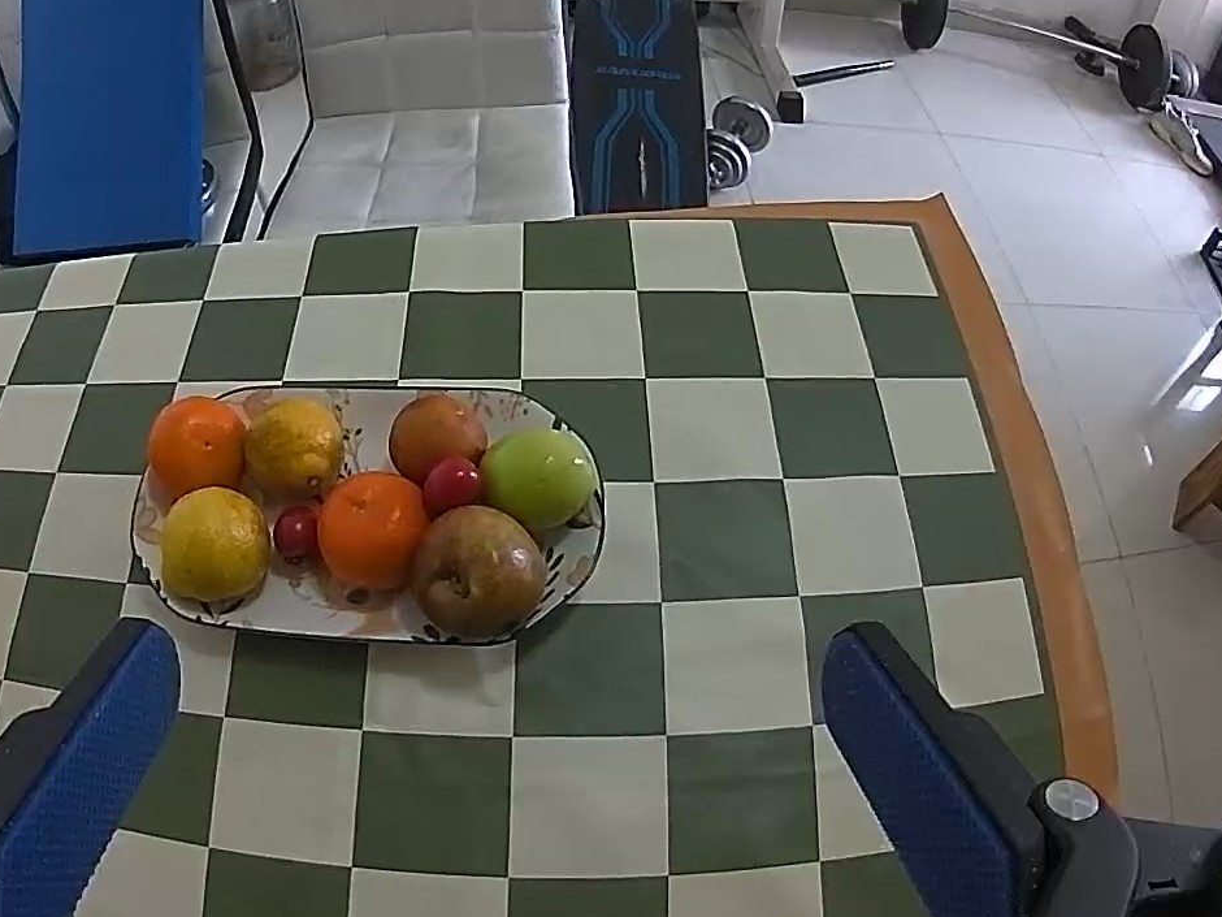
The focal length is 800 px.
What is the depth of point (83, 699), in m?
0.087
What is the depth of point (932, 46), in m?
1.926
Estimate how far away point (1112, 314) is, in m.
1.413
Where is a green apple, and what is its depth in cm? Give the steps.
Position in the image: (536, 476)
Edge pixels: (486, 496), (592, 460)
Size in pixels = √((592 − 486)² + (496 − 460)²) = 112 px
Real size ≈ 5.8 cm
Depth = focal length × real size / size in pixels = 800 × 5.8 / 112 = 41.4 cm
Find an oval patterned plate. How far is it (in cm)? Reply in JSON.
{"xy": [297, 598], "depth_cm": 42.4}
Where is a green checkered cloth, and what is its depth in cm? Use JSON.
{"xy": [564, 916], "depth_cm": 33.1}
